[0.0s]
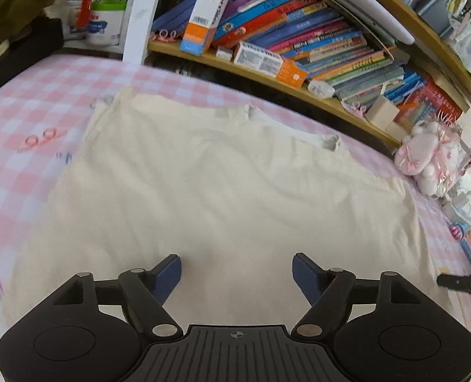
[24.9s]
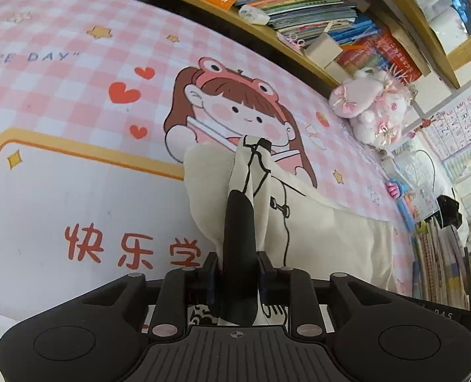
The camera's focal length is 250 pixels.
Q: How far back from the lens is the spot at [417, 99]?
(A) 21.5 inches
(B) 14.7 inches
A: A
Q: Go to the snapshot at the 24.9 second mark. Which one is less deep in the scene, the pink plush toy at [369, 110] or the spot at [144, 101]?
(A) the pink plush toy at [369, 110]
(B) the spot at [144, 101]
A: B
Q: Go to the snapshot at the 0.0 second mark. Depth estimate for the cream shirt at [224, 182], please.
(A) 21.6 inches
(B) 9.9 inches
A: B
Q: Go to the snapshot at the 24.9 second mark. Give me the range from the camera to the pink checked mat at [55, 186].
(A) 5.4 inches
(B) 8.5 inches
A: A
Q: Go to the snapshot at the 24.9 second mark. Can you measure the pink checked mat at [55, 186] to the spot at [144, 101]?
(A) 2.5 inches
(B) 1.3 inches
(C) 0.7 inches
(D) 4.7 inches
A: D
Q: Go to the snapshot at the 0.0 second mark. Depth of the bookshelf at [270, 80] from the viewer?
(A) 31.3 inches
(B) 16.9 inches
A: B
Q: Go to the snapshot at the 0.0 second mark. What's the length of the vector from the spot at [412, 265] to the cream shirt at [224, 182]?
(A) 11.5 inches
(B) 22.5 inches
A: A
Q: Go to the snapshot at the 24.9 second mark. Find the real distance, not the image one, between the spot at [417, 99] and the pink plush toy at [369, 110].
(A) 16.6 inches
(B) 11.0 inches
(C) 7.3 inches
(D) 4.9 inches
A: B
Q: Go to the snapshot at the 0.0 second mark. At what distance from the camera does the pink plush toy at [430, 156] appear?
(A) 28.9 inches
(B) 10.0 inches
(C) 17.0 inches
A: C
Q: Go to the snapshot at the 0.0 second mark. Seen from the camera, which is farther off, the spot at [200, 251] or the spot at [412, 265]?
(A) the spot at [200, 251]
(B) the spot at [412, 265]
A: B
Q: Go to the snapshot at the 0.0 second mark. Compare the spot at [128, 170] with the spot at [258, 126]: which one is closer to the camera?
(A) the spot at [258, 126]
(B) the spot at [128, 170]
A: B
